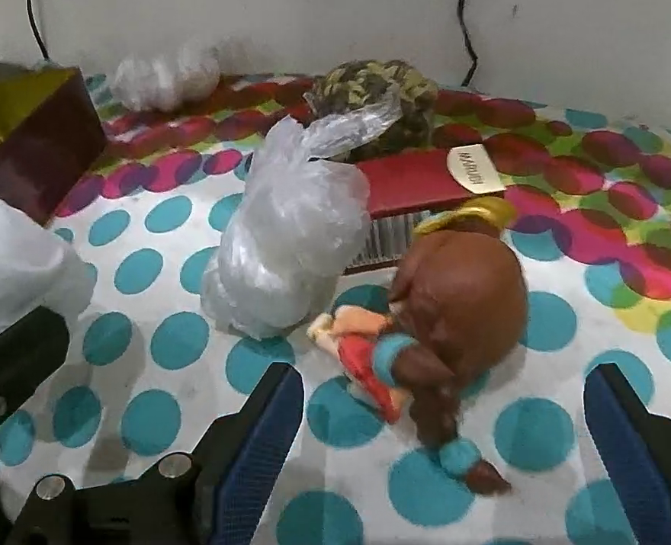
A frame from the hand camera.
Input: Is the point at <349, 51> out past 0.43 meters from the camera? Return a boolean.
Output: False
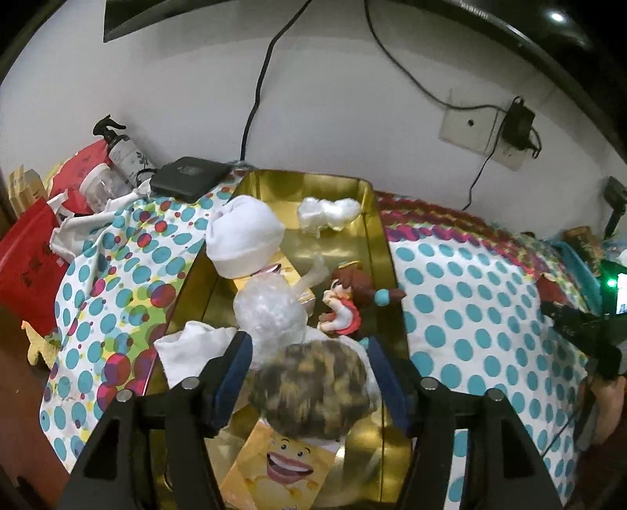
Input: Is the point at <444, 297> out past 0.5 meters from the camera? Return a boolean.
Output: False
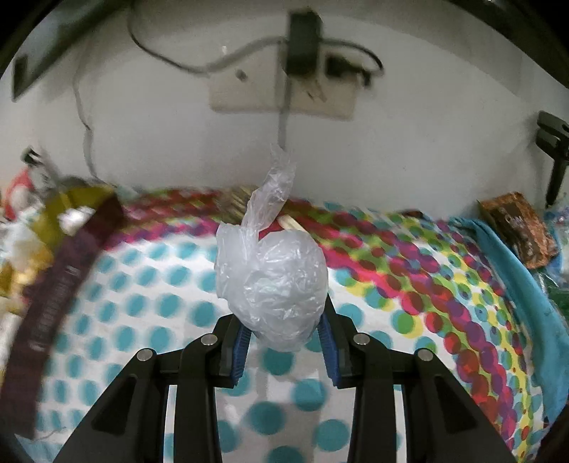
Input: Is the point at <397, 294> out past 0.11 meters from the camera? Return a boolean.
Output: True
